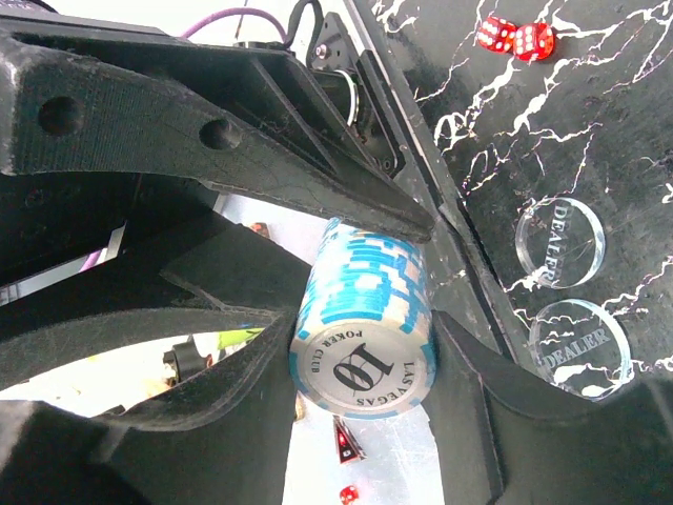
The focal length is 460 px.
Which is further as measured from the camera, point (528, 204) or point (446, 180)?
point (446, 180)

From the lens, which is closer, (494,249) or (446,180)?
(494,249)

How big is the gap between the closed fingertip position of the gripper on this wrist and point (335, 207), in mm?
38

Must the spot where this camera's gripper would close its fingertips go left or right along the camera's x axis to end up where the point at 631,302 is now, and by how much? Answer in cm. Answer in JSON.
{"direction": "right", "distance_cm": 15.8}

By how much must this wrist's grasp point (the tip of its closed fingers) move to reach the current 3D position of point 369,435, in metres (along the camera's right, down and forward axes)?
(0.029, 0.188, 0.368)

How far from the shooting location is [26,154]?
86mm

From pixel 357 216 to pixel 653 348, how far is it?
207 millimetres

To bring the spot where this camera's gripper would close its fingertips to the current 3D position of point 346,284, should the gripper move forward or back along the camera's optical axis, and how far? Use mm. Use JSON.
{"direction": "back", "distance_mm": 23}

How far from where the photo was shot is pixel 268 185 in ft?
0.404

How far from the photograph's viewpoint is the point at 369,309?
11.5 centimetres

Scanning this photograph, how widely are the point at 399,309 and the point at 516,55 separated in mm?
228

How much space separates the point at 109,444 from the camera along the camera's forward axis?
4.5 centimetres

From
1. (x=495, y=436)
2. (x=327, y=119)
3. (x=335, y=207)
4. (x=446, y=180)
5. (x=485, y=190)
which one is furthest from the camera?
(x=446, y=180)

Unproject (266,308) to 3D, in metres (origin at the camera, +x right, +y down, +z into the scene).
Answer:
(-0.023, 0.019, 0.156)

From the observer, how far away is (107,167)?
0.100m

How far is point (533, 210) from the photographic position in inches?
11.50

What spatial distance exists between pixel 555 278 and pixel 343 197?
0.208 meters

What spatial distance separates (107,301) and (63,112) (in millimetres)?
63

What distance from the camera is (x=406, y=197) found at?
0.508 feet

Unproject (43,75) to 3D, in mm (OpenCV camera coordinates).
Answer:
(-49, -30, 80)

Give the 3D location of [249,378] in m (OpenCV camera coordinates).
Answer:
(-0.016, 0.024, 0.088)

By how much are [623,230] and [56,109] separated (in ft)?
0.873

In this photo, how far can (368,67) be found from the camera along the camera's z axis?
1.419ft

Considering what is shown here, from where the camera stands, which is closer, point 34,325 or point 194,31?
point 34,325

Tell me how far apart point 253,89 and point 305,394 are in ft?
0.304

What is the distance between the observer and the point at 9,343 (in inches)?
4.48

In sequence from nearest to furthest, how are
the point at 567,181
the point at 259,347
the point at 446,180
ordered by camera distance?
the point at 259,347
the point at 567,181
the point at 446,180
